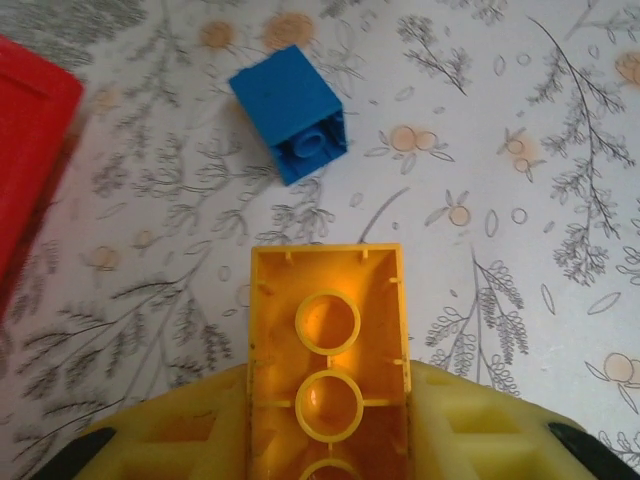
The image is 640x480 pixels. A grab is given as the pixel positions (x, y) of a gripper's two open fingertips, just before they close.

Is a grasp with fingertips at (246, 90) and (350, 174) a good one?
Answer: Yes

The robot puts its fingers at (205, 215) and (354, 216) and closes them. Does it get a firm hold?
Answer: No

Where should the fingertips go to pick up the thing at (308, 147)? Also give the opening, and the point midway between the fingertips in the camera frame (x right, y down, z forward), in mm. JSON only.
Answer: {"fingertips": [[239, 161], [348, 99]], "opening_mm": 55, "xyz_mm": [-13, -48, 169]}

